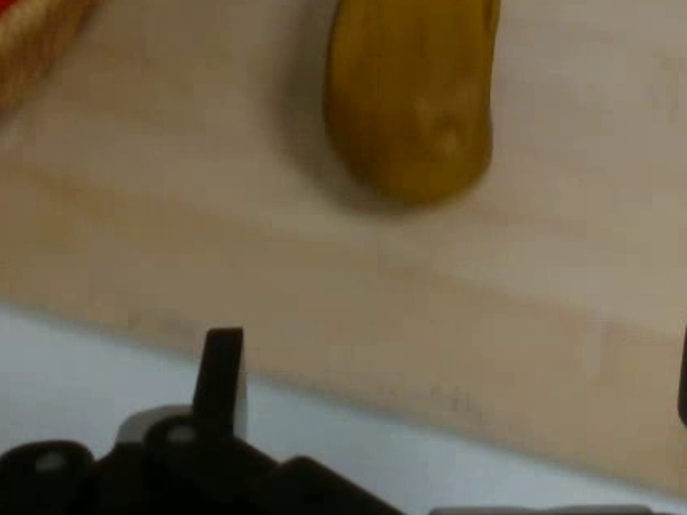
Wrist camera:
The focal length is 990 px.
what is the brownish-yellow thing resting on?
it's resting on a light wooden board.

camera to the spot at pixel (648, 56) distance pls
around 338 millimetres

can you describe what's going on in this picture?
a brownish-yellow, rounded object sits on a light wooden board, with part of a tan and red item in the top left corner. the board rests on a pale surface, and black gripper parts show along the bottom and right edges.

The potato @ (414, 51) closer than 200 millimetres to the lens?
no

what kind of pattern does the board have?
faint wood grain

